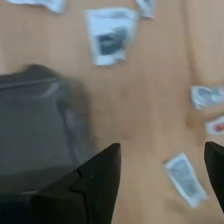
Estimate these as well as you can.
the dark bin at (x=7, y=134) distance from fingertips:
18.9 cm
